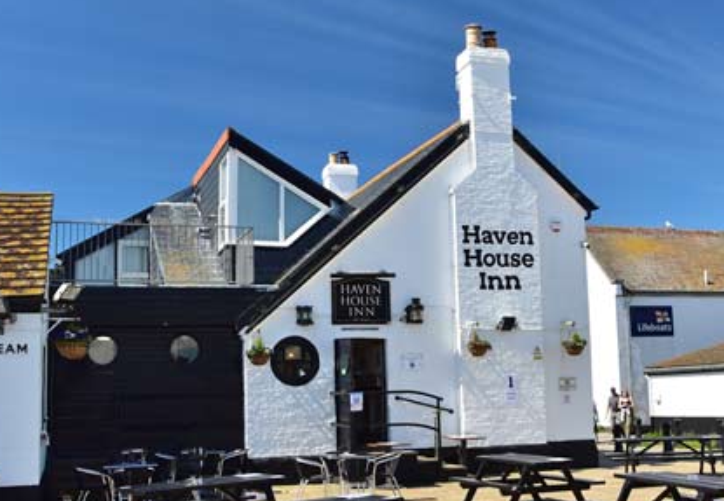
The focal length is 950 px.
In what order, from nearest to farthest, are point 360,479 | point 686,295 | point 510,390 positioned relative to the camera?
point 360,479 < point 510,390 < point 686,295

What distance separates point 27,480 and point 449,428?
777cm

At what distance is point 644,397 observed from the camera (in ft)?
108

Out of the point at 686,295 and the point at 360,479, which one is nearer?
the point at 360,479

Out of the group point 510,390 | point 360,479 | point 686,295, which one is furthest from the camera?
point 686,295

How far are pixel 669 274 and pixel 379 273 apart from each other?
21040 millimetres

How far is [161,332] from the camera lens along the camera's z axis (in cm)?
1629

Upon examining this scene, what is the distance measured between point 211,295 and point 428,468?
480 cm

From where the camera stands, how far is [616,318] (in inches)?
1309

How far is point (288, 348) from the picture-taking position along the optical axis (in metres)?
16.7

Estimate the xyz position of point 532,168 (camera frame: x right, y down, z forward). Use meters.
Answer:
(3.44, -1.65, 18.91)

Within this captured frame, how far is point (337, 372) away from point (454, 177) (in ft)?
14.2

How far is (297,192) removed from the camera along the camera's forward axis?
19887 mm

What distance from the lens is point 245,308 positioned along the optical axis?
16702 mm

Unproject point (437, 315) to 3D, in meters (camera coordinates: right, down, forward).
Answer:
(1.40, 1.20, 17.58)

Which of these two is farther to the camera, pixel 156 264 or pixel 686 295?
pixel 686 295

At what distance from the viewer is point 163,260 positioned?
59.6ft

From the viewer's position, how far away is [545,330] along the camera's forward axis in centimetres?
1831

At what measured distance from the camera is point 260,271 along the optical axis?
18.7 m

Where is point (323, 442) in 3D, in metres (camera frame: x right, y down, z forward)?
(-0.67, 3.38, 16.74)

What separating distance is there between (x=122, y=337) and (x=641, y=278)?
23250mm

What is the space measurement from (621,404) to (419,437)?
580 inches

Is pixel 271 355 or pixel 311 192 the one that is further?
pixel 311 192
